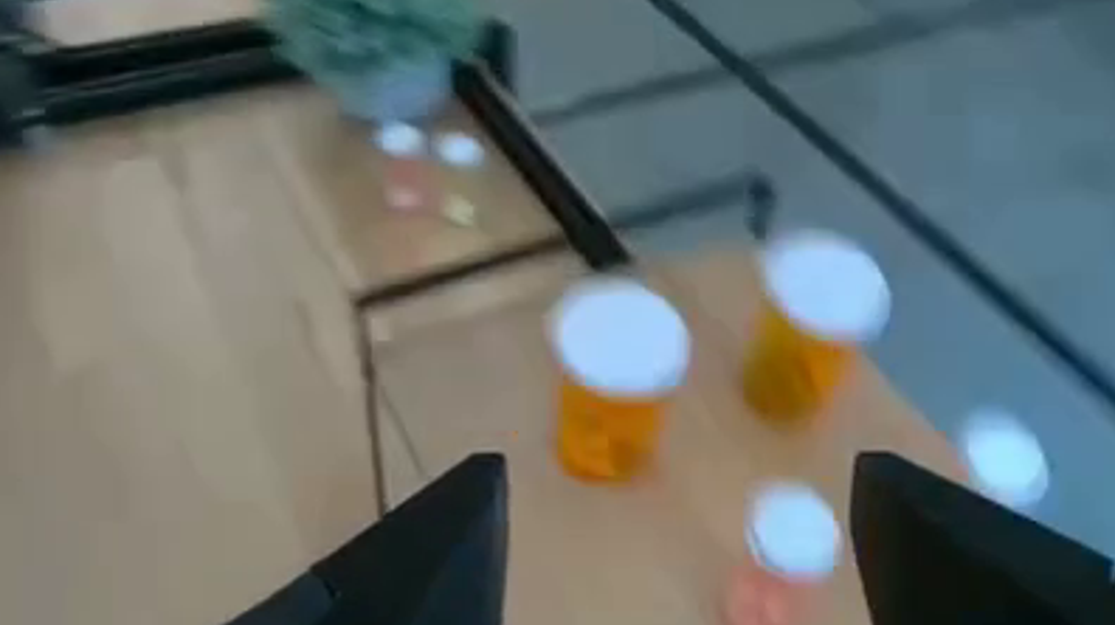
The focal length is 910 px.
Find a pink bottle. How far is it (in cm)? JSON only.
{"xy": [792, 530], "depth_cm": 27.2}
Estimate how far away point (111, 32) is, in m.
0.756
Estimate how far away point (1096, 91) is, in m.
2.497
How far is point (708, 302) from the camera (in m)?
0.417
